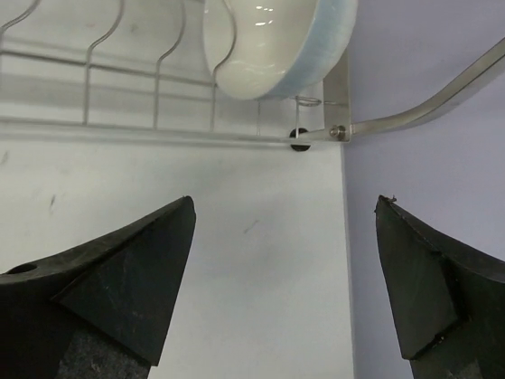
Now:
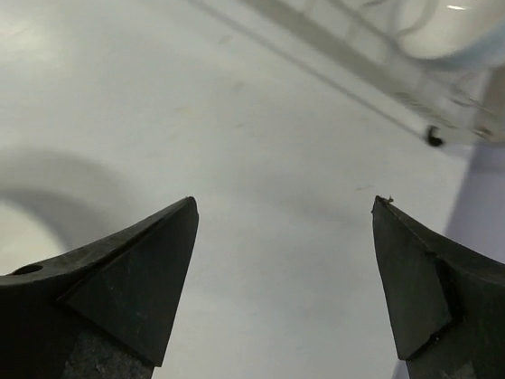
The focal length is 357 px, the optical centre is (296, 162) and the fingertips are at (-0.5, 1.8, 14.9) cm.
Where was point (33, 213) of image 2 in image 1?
out of view
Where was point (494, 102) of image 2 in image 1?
[337, 92]
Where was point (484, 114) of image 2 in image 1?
[333, 107]
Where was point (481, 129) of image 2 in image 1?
[335, 128]
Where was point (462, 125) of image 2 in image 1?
[318, 126]
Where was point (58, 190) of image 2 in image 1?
out of view
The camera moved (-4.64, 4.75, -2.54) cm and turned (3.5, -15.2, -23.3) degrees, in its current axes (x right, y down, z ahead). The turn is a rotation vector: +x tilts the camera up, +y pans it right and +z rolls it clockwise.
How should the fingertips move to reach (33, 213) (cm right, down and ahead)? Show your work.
In image 1: out of view, so can't triangulate
Depth by eye ~ 23.2 cm
Right of the camera ~ -17.4 cm
Down from the camera ~ 3.4 cm
From the fingertips = (right, down, depth) - fingertips = (-17.4, 3.4, 23.2) - (-0.5, 1.8, 14.9) = (-16.9, 1.6, 8.3) cm
Between the fingers? no
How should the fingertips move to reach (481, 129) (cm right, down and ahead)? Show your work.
In image 1: (335, 128)
Lens distortion: small
Corrected for the turn = (335, 128) rotated by (-3.5, 15.2, 23.3) degrees = (440, 187)
Disparity in y = 187 - 129 = 58 px
Pixels from centre = 187 - 162 = 25 px
Depth = (focal length * move down - pixels from centre * move ahead) / disparity = (357 * 4.75 - 25 * (-2.54)) / 58 = (1695.75 - (-63.5)) / 58 = 1759.25 / 58 = 30.3 cm
Right of the camera = (x - centre x) * depth / focal length = (481 - 296) * 30.3 / 357 = 15.7 cm
Down from the camera = (y - centre y) * depth / focal length = (129 - 162) * 30.3 / 357 = -2.8 cm
From the fingertips = (right, down, depth) - fingertips = (15.7, -2.8, 30.3) - (-0.5, 1.8, 14.9) = (16.2, -4.6, 15.4) cm
Between the fingers? no
